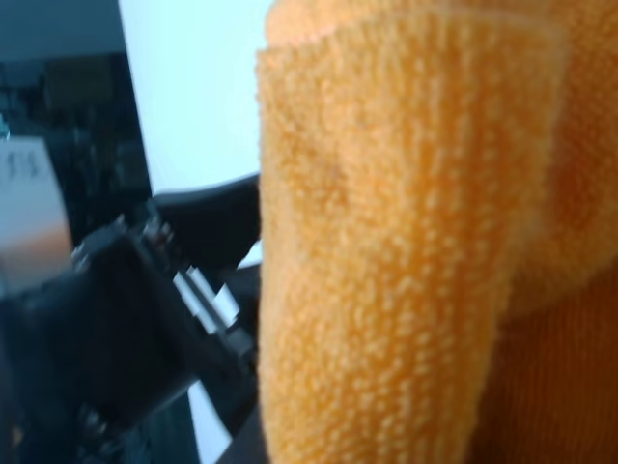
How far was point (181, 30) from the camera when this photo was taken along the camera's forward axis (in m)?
0.385

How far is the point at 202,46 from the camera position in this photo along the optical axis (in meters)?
0.360

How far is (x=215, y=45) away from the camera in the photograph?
34.3cm

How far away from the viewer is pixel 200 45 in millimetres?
363

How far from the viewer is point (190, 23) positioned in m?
0.370
